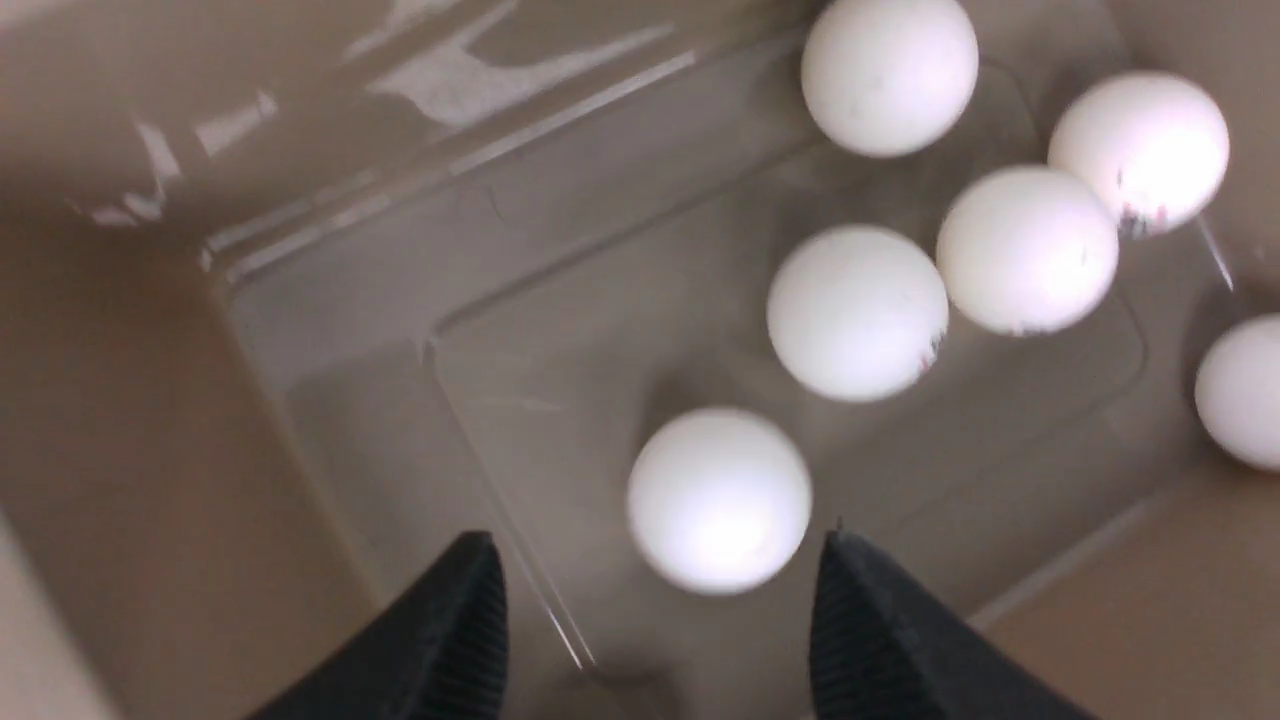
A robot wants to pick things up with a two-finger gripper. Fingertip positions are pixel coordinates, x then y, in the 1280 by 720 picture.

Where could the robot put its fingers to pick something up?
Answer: [[808, 190], [866, 443]]

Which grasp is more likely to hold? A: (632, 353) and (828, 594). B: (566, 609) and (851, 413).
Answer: A

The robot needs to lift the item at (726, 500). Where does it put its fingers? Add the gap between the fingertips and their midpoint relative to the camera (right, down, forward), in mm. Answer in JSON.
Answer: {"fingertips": [[676, 632], [744, 365]], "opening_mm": 63, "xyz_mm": [16, 29, 206]}

